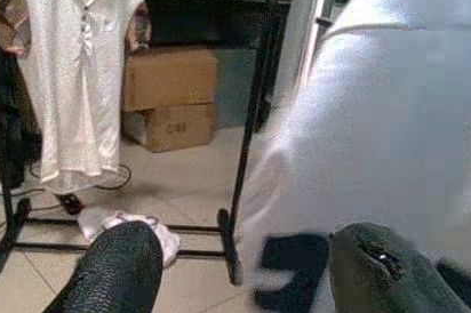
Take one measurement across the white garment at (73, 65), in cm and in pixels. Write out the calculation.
True size ≈ 27.0 cm
Endpoints: (21, 68), (123, 64)
Size in pixels = √((123 − 21)² + (68 − 64)²) = 102 px
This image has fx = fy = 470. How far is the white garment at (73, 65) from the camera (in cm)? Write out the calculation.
Distance from the camera = focal length × true size ÷ size in pixels = 470 × 27.0 ÷ 102 = 124.4 cm
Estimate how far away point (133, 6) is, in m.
1.24
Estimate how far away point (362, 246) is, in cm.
8.3
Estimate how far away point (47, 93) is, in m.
1.15
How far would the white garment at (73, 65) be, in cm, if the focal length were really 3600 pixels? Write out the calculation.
Distance from the camera = focal length × true size ÷ size in pixels = 3600 × 27.0 ÷ 102 = 952.9 cm
